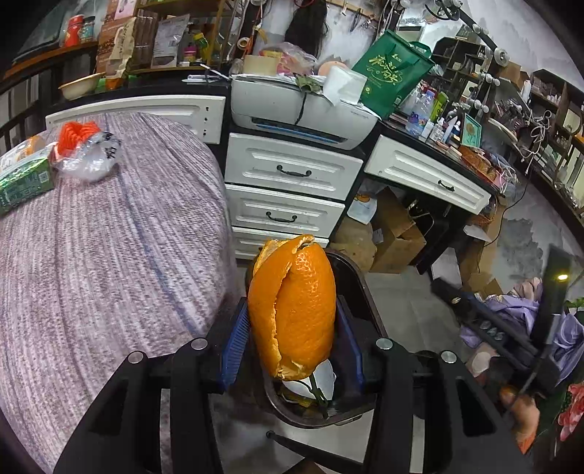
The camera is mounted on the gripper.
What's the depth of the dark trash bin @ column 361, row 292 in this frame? 38.5 cm
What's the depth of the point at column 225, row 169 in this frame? 65.9 cm
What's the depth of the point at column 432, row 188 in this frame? 77.0 cm
